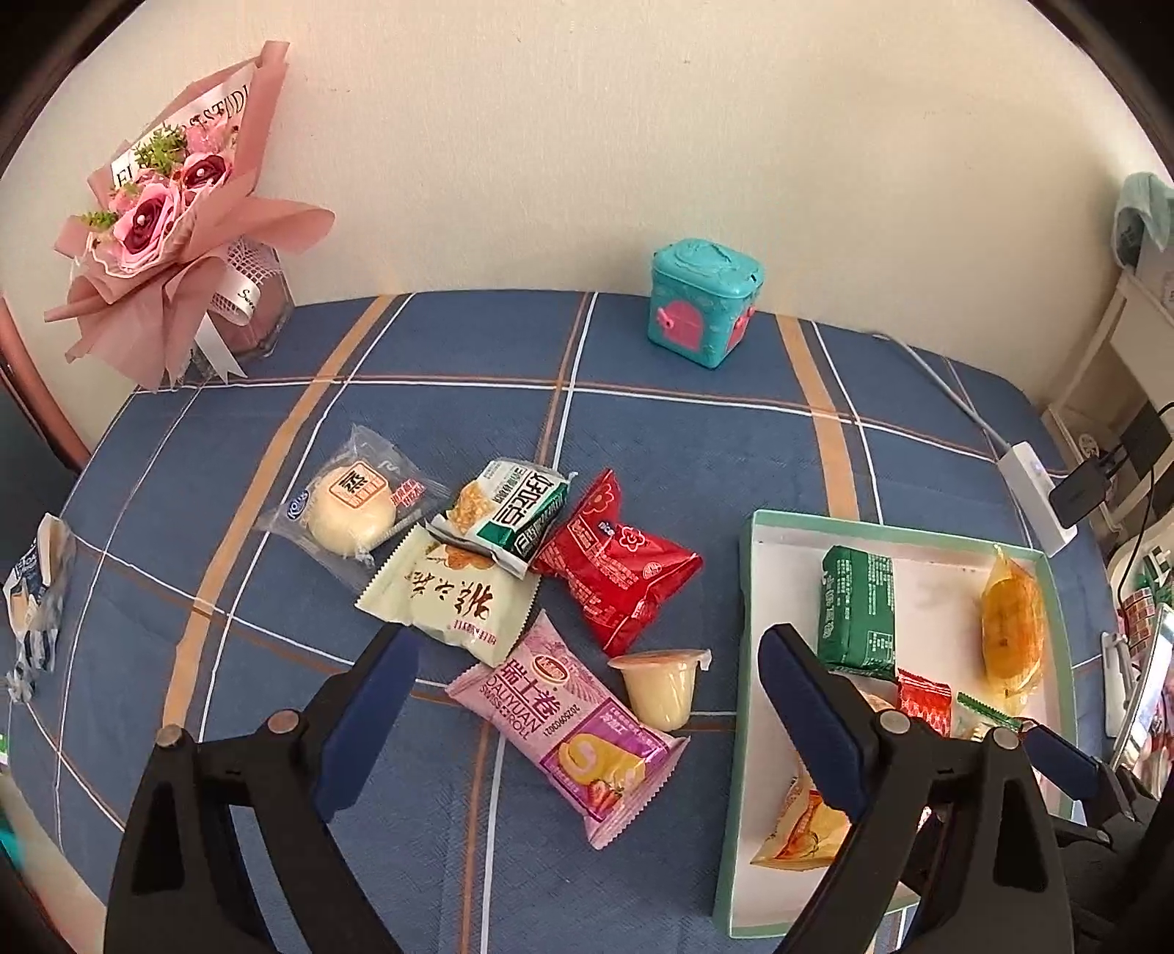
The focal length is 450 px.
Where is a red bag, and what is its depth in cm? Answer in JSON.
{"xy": [617, 566], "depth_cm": 21.1}
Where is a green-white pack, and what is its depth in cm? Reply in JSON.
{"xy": [514, 507], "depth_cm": 24.5}
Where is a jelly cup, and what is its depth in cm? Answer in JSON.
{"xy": [661, 687], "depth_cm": 18.9}
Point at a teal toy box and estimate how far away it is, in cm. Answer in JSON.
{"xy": [701, 301], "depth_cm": 30.7}
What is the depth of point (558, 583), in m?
0.25
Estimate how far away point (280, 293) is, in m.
0.40
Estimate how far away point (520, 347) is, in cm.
36.2
